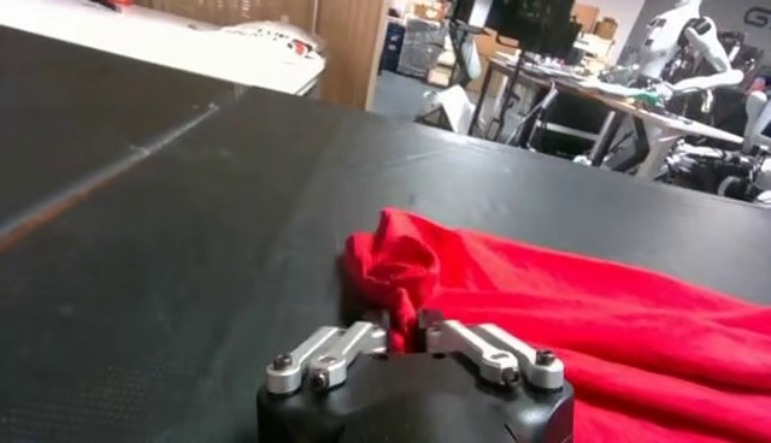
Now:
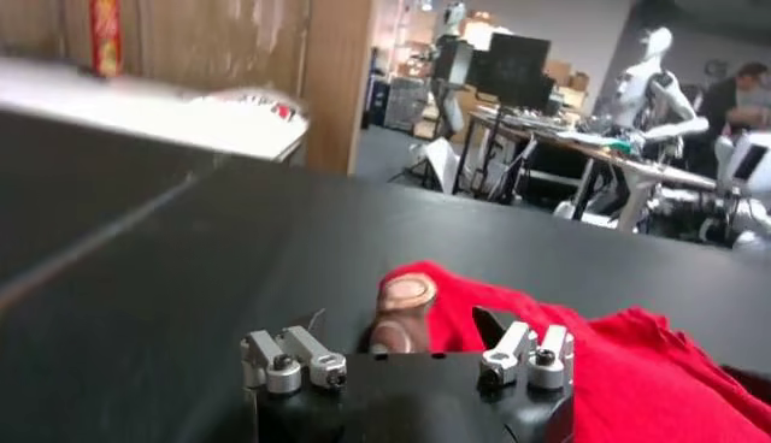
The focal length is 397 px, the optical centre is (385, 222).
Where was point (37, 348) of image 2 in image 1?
[87, 256]
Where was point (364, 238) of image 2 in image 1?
[387, 174]
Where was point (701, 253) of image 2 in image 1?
[723, 205]
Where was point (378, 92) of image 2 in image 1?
[393, 34]
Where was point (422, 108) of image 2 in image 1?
[438, 54]
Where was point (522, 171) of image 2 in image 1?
[538, 123]
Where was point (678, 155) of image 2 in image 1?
[705, 110]
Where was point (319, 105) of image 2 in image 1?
[335, 43]
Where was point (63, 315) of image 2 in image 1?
[106, 229]
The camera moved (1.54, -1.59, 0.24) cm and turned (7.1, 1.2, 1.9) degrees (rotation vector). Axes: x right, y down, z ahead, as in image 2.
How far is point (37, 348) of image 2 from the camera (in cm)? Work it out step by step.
In image 1: (87, 256)
Lens distortion: small
With the camera's turn undone = (87, 256) rotated by (-7.1, -1.2, -1.9) degrees = (70, 318)
Disparity in x = 70 - 37 = 33 px
Pixels from centre = 70 - 385 = -315 px
Depth = (focal length × move right - pixels from centre × move ahead) / disparity = (397 × 1.54 - (-315) × 0.24) / 33 = (611.38 - (-75.6)) / 33 = 686.98 / 33 = 20.8 cm
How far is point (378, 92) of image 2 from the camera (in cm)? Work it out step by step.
In image 1: (393, 34)
Lens distortion: small
With the camera's turn undone = (393, 34) rotated by (-7.1, -1.2, -1.9) degrees = (379, 91)
Disparity in x = 379 - 378 = 1 px, too small to triangulate
Depth ≈ 667.4 cm
